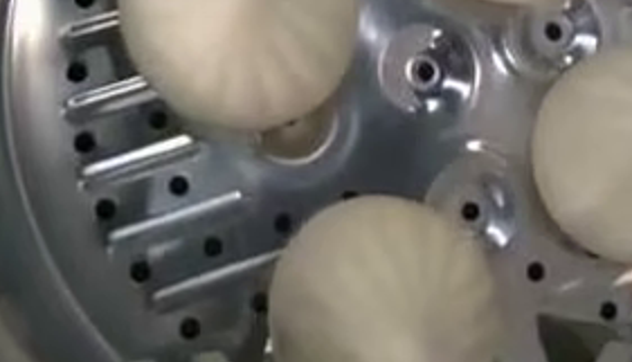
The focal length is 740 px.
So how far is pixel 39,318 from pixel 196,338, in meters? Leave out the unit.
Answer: 0.050
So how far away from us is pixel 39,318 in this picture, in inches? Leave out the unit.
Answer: 9.0
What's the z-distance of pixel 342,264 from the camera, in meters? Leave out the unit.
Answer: 0.244
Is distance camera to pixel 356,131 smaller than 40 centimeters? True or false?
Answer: true
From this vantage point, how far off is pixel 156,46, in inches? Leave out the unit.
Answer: 8.6
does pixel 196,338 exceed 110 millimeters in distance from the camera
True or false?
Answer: true
